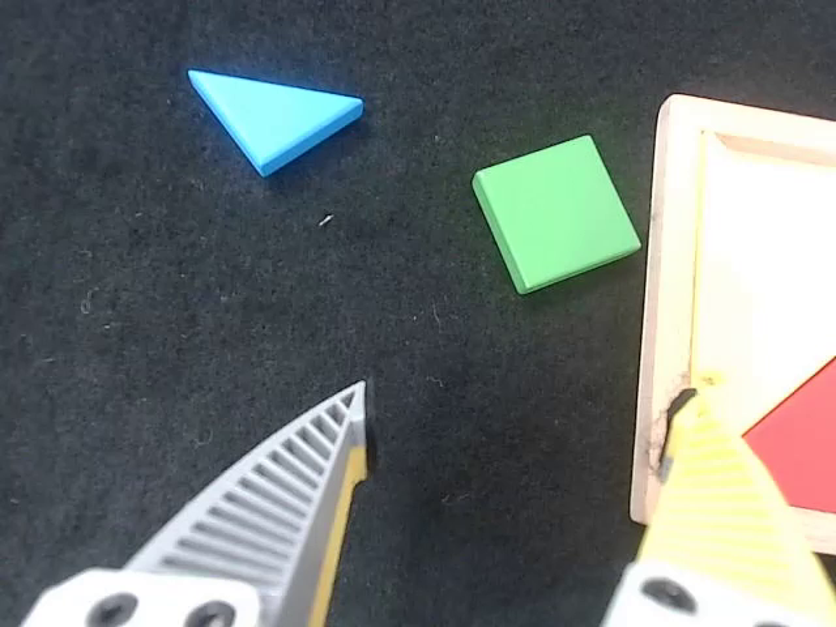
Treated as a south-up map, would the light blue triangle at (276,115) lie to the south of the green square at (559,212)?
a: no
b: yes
b

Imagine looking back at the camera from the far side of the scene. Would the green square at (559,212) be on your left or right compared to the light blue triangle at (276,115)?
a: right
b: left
b

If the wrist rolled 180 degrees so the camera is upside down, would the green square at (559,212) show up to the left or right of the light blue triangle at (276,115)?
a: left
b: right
a

